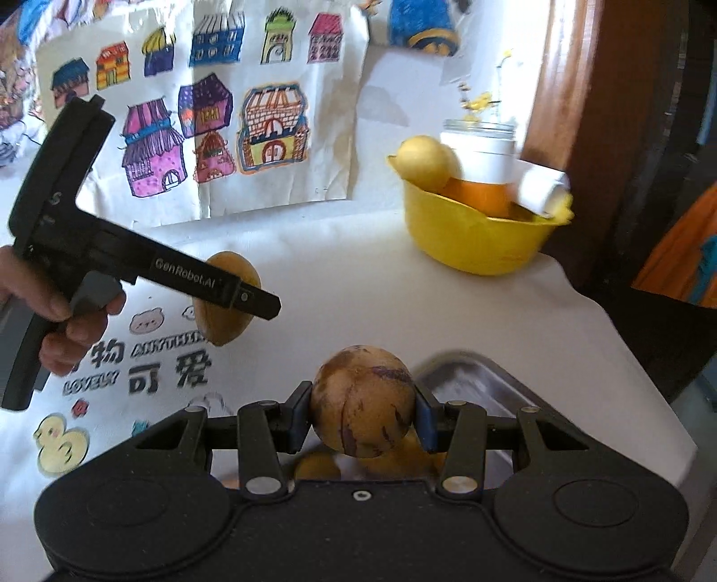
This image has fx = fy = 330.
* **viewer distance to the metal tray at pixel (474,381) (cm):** 25.2
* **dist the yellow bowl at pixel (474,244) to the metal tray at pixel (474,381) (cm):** 13.3
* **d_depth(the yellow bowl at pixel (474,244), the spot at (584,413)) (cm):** 7.2
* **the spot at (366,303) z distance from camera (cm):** 31.8
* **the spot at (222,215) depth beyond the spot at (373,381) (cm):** 24.6
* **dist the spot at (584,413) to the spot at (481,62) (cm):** 42.7
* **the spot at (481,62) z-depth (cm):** 33.1
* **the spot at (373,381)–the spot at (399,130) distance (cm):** 37.0
